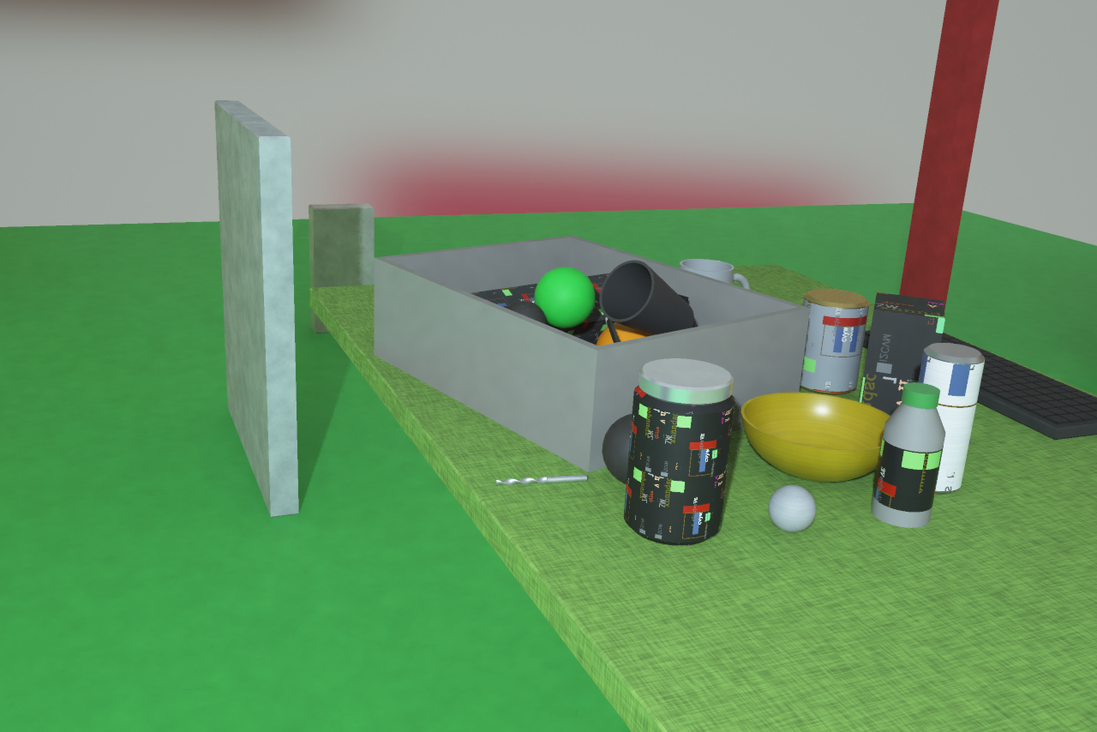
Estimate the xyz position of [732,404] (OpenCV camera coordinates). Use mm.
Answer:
(147, 30, 872)

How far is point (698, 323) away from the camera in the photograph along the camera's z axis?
1284 millimetres

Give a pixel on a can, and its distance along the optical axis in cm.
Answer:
(833, 341), 123.9 cm

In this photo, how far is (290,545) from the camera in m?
2.292

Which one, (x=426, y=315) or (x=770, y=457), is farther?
(x=426, y=315)

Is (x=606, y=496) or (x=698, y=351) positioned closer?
(x=606, y=496)

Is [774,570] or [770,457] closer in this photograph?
[774,570]

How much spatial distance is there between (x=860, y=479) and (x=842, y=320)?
0.827ft

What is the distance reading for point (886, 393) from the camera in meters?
1.180

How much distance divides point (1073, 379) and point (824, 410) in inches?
116.14

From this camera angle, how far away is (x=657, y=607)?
0.799 meters

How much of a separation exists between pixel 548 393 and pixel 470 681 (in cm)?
97.9

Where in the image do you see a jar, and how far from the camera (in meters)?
(679, 451), 0.859 meters

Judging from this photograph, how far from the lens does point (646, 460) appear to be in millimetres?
874

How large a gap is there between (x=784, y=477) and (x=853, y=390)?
280 mm

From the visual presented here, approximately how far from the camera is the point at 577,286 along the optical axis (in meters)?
1.161

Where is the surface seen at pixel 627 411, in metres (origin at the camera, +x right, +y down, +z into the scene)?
(0.075, 0.042, 1.030)

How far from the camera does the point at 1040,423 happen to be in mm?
1180

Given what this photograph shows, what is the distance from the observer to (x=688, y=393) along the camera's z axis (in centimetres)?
84.6
